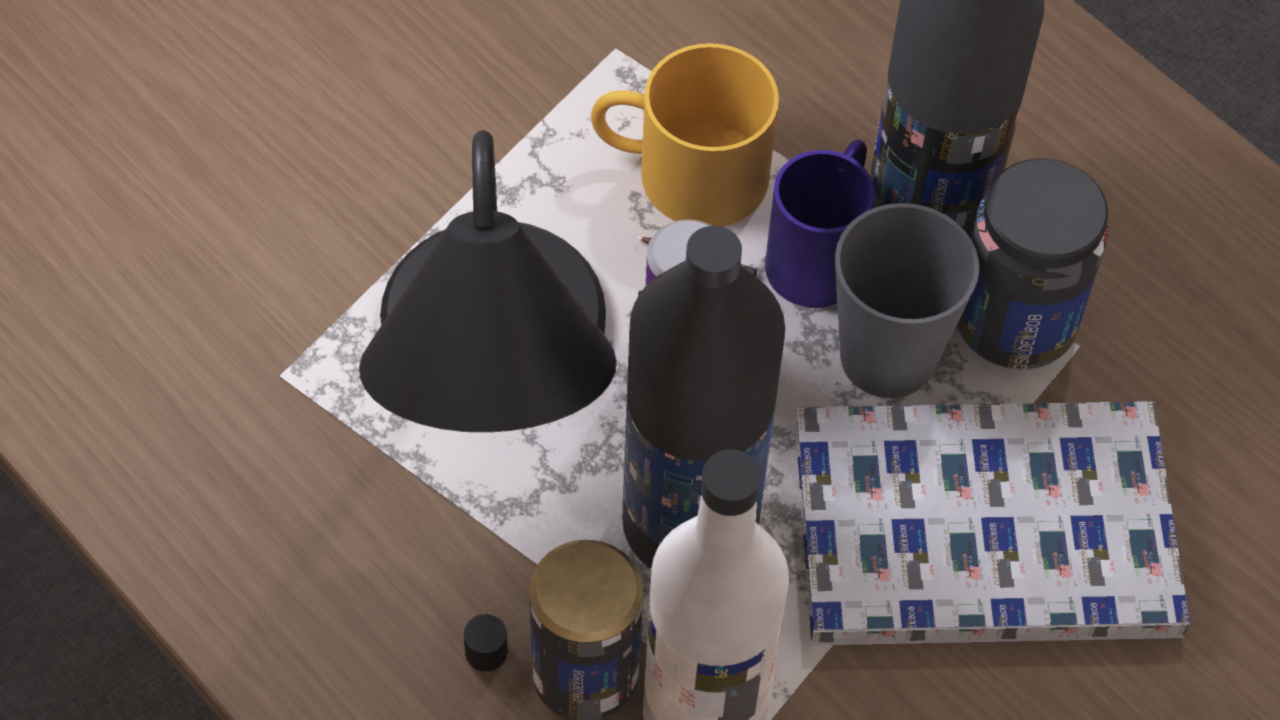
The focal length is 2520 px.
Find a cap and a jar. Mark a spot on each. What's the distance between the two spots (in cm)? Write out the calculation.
Cap: at (485, 642), depth ≈ 154.3 cm
Jar: at (1034, 262), depth ≈ 157.7 cm
Gap in the image plane ≈ 41.3 cm
Depth gap = 157.7 - 154.3 = 3.4 cm
Straight-line distance = sqrt(gap in the image plane^2 + depth gap^2) = sqrt(41.3^2 + 3.4^2) = 41.4 cm
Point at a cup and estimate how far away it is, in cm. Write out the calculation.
Position in the image: (903, 283)
Opposite edges: (849, 379), (933, 209)
Apparent span = sqrt((933 - 849)^2 + (379 - 209)^2) = 190 px
Real span ≈ 12.9 cm
Depth = focal length * real span / apparent span = 2520 * 12.9 / 190 = 171.1 cm
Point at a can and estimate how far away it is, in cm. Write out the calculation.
Position in the image: (585, 629)
Opposite edges: (530, 630), (640, 630)
Apparent span = 640 - 530 = 110 px
Real span ≈ 6.4 cm
Depth = focal length * real span / apparent span = 2520 * 6.4 / 110 = 146.6 cm
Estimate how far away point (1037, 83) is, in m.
1.812
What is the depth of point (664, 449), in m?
1.464
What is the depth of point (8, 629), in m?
2.387
